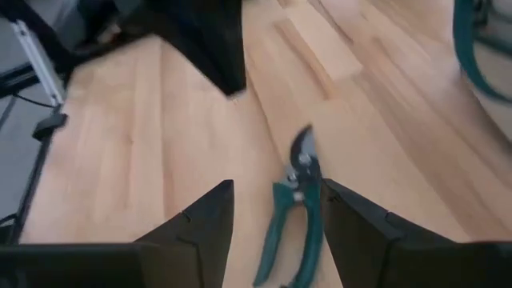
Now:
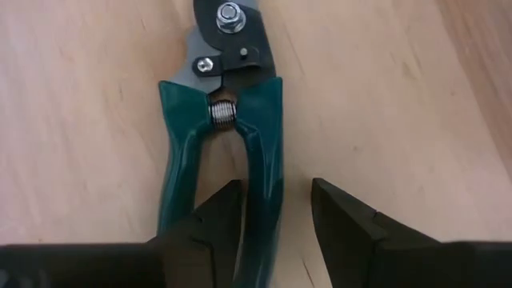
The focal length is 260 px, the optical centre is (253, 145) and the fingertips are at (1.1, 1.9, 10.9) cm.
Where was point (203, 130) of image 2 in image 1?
[288, 205]
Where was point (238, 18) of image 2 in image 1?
[308, 161]
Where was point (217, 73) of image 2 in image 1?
[297, 180]
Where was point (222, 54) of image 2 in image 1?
[299, 173]
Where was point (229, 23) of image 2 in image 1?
[304, 162]
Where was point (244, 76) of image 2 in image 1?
[308, 181]
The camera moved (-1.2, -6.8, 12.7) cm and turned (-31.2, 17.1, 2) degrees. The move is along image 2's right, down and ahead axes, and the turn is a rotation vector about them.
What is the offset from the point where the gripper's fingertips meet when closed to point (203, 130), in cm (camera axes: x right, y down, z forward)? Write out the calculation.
Same point in image 1: (288, 205)
Lens distortion: small
Corrected for the turn = (288, 205) rotated by (31.2, -17.1, -2) degrees = (207, 58)
Shift in y = 58 - 130 = -72 px
Pixels from centre = 58 - 145 = -87 px
Depth = (focal length * move down - pixels from centre * move ahead) / shift = (260 * (-6.8) - (-87) * 12.7) / (-72) = (-1768 - (-1104.9)) / (-72) = -663.1 / (-72) = 9.2 cm
Right of the camera = (x - centre x) * depth / focal length = (203 - 253) * 9.2 / 260 = -1.8 cm
Down from the camera = (y - centre y) * depth / focal length = (130 - 145) * 9.2 / 260 = -0.5 cm
Offset = (right, down, depth) - fingertips = (-1.8, -0.5, 9.2) - (1.1, 1.9, 10.9) = (-2.9, -2.4, -1.7) cm
Would the fingertips close on that exact spot? no
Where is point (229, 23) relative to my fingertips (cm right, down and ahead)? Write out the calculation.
Same point in image 1: (304, 162)
Lens distortion: small, but the point shifts too little to triangulate reliably
Depth by eye ≈ 10.3 cm
Right of the camera = (x - centre x) * depth / focal length = (229 - 253) * 10.3 / 260 = -1.0 cm
Down from the camera = (y - centre y) * depth / focal length = (23 - 145) * 10.3 / 260 = -4.8 cm
Offset = (right, down, depth) - fingertips = (-1.0, -4.8, 10.3) - (1.1, 1.9, 10.9) = (-2.1, -6.7, -0.6) cm
Would the fingertips close on that exact spot? no
